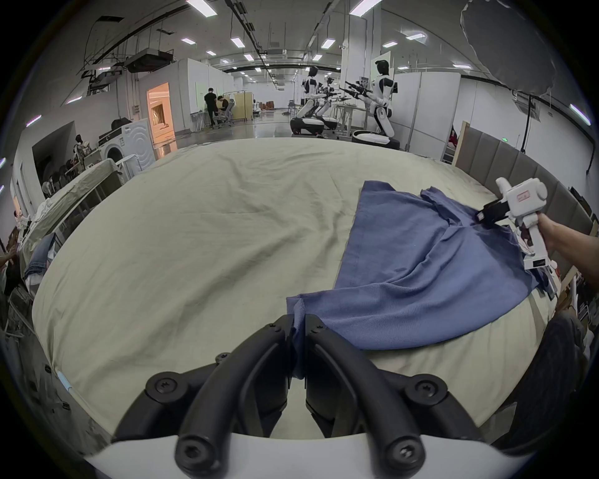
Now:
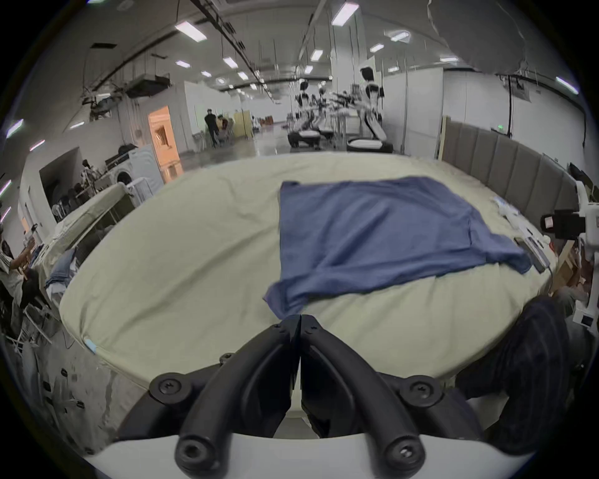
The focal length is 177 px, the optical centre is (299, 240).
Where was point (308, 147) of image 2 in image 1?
[311, 135]
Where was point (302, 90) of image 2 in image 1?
[311, 76]
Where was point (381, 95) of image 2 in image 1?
[394, 91]
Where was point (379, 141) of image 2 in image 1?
[386, 137]
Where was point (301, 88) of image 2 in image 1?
[309, 74]
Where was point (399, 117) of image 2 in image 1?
[407, 116]
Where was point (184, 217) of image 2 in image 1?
[171, 202]
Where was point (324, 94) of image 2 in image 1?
[332, 84]
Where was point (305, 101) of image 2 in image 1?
[313, 88]
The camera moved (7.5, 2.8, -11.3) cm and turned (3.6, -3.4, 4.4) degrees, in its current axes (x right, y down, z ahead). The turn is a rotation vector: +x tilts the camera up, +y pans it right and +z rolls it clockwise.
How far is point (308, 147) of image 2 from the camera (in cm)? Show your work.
Same point in image 1: (311, 135)
Lens distortion: too large to triangulate
Depth by eye ≈ 355.7 cm
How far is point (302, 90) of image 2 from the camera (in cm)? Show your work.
Same point in image 1: (311, 76)
Lens distortion: too large to triangulate
Depth by eye ≈ 290.7 cm
